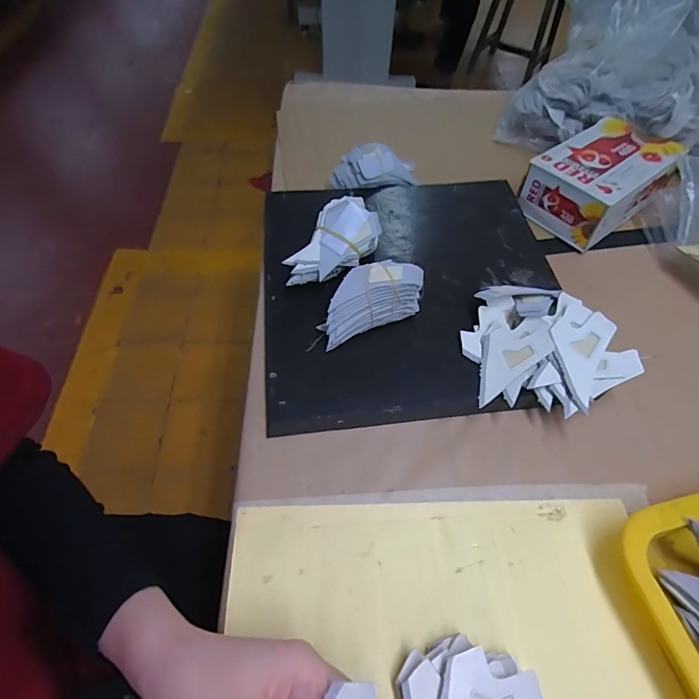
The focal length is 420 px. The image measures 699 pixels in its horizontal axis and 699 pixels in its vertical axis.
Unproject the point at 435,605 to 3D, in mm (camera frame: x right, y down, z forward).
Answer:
(62, 185, 306)

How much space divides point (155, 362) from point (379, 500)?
102.6 centimetres

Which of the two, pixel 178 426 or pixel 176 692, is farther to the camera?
pixel 178 426

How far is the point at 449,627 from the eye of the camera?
0.30m

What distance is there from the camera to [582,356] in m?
0.37

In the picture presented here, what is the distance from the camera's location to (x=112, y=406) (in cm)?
112.4

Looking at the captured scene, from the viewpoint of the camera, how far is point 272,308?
411 millimetres

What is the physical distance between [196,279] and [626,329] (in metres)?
1.15

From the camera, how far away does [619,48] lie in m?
0.51

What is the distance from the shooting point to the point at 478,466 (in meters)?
0.36

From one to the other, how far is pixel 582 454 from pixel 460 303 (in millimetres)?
177

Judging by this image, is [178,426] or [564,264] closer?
[564,264]

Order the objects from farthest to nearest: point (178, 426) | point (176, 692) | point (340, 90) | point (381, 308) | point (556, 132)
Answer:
1. point (178, 426)
2. point (340, 90)
3. point (556, 132)
4. point (381, 308)
5. point (176, 692)

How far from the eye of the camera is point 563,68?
568mm

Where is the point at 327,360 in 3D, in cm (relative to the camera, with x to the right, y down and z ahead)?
(-2.0, 1.0, 38.8)

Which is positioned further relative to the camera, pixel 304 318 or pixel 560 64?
pixel 560 64

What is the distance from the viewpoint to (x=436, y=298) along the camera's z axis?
43.4 cm

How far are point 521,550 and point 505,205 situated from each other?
370 mm

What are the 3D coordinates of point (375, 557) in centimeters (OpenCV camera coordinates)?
(2.0, 15.7, 32.2)

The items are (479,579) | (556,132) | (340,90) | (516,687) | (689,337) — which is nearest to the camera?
(516,687)

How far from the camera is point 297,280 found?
403mm

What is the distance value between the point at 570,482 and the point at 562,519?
0.109ft

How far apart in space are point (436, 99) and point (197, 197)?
2.916 ft
